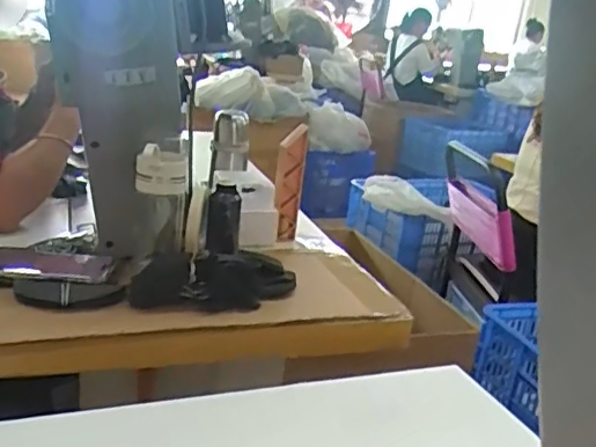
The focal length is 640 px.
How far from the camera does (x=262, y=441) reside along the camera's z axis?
67.9 cm

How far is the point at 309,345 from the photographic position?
80.6cm

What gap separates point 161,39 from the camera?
2.518 ft

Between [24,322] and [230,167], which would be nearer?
[24,322]

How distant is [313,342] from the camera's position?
80.4 cm

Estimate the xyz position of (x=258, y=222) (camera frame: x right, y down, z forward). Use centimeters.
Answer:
(-6.2, -0.1, 100.3)

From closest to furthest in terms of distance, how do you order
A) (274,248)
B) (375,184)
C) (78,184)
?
(274,248) → (78,184) → (375,184)

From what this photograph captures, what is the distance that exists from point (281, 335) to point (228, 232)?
18.7 centimetres

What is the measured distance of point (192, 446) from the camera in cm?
65.4

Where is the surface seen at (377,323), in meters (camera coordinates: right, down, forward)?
(0.103, 0.129, 0.831)

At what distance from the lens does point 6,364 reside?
26.64 inches

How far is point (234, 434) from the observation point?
66.5cm

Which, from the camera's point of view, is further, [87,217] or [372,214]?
[372,214]

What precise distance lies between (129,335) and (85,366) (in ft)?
0.21

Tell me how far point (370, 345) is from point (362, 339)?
1.5 cm

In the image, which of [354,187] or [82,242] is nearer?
[82,242]

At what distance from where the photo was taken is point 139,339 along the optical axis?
2.350ft

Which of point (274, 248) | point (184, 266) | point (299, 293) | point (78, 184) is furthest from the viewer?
point (78, 184)

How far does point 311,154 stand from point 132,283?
86.06 inches

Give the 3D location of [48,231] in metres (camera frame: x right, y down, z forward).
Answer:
(-0.395, 0.012, 1.005)

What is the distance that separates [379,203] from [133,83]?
1.33 metres

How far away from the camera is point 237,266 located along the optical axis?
2.601 feet

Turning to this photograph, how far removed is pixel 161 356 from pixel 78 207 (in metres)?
0.46
